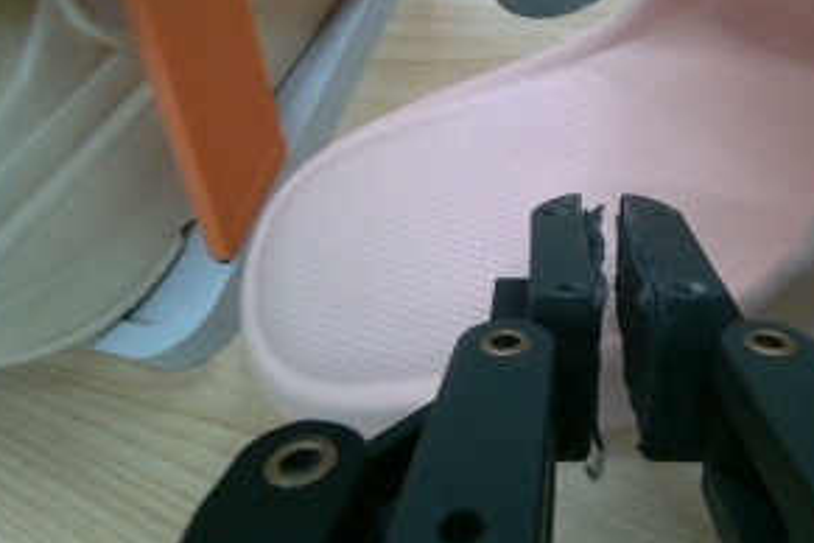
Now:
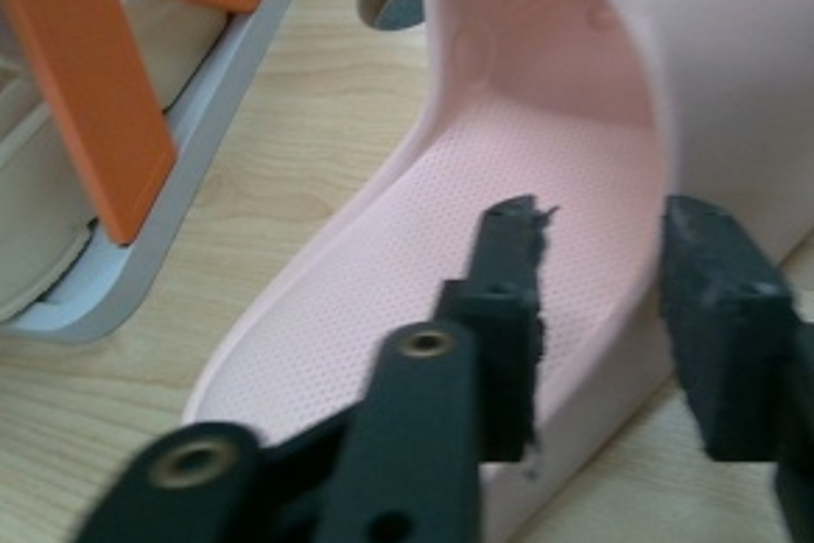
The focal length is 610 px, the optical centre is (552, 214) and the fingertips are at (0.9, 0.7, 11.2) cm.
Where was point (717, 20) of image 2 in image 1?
out of view
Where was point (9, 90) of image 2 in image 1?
[107, 69]
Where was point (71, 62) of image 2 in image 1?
[182, 38]
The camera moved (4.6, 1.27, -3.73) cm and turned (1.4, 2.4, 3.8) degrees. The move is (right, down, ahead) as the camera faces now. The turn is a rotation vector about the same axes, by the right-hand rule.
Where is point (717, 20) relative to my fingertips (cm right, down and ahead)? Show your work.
Match in image 1: out of view, so can't triangulate
Estimated depth ≈ 9.7 cm
Right of the camera = (x - centre x) · depth / focal length = (717 - 552) · 9.7 / 610 = 2.6 cm
Down from the camera = (y - centre y) · depth / focal length = (20 - 214) · 9.7 / 610 = -3.1 cm
Offset = (right, down, depth) - fingertips = (2.6, -3.1, 9.7) - (0.9, 0.7, 11.2) = (1.7, -3.8, -1.5) cm
If I closed now, would that point be between the fingertips? no
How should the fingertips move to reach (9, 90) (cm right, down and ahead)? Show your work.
Match in image 1: (107, 69)
Lens distortion: small
Without the rotation = (107, 69) rotated by (-1.4, -2.4, -3.8) degrees = (60, 112)
Parallax in x = 60 - 9 = 51 px
Pixels from centre = 60 - 552 = -492 px
Depth = (focal length · move right - pixels from centre · move ahead) / parallax = (610 · 4.6 - (-492) · (-3.73)) / 51 = (2806 - 1835.16) / 51 = 970.84 / 51 = 19.0 cm
Right of the camera ≈ -17.1 cm
Down from the camera ≈ -3.9 cm
Offset = (right, down, depth) - fingertips = (-17.1, -3.9, 19.0) - (0.9, 0.7, 11.2) = (-18.0, -4.6, 7.8) cm
If I closed now, would that point be between the fingertips? no
